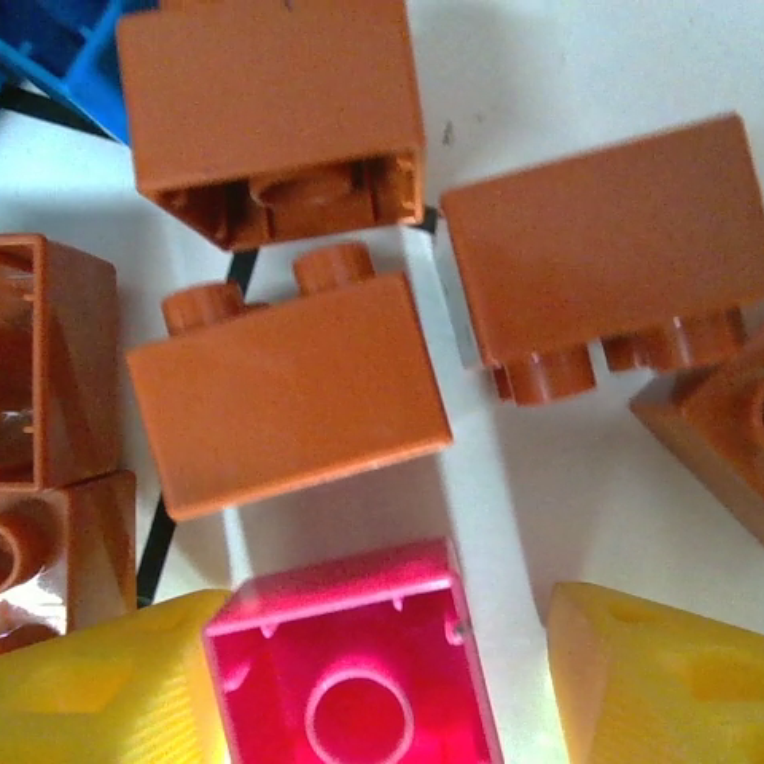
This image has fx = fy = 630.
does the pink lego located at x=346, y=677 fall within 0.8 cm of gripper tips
no
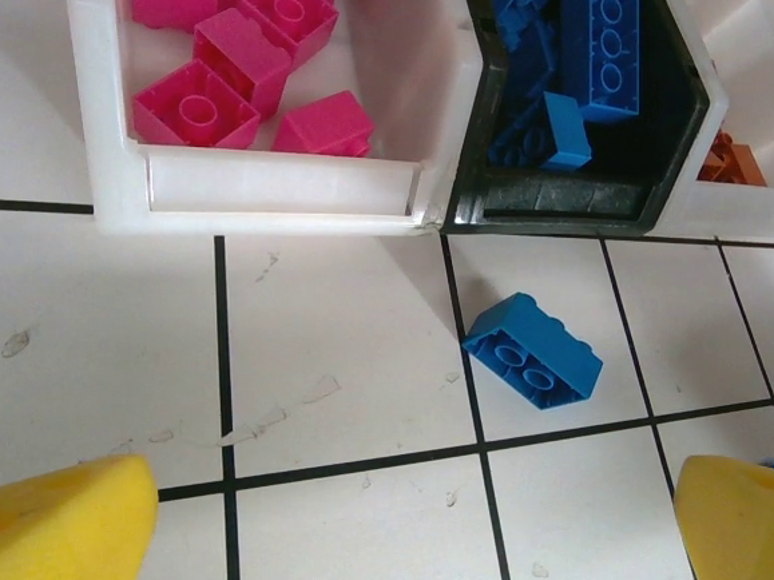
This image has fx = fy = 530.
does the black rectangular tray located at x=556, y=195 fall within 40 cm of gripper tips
yes
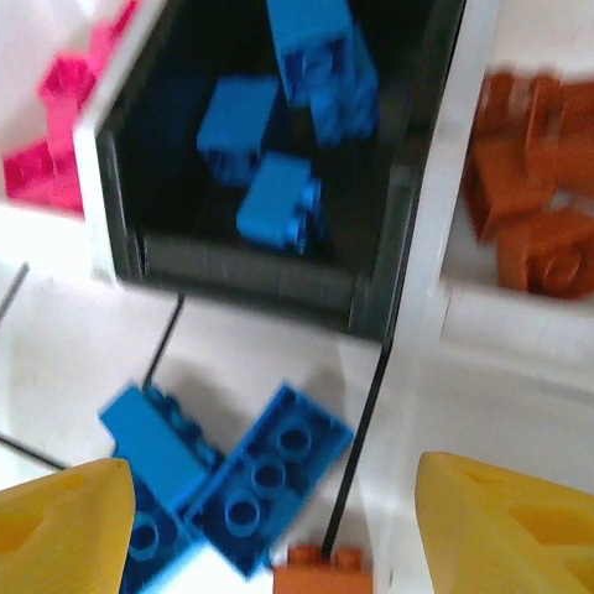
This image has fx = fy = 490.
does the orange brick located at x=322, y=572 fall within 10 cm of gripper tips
yes
